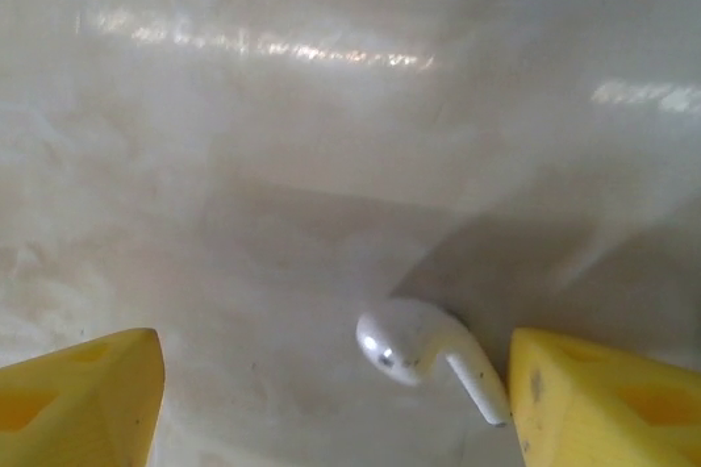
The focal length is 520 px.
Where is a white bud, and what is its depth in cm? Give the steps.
Position in the image: (430, 349)
Edge pixels: (359, 318), (501, 382)
Apparent span = √((501 − 359)² + (382 − 318)²) = 156 px
Actual span ≈ 2.9 cm
Distance = focal length × actual span ÷ apparent span = 520 × 2.9 ÷ 156 = 9.7 cm
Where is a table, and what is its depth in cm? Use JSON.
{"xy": [305, 101], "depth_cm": 9.3}
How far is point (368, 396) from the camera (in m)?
0.106
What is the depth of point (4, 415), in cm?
7.1
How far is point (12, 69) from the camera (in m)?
0.109
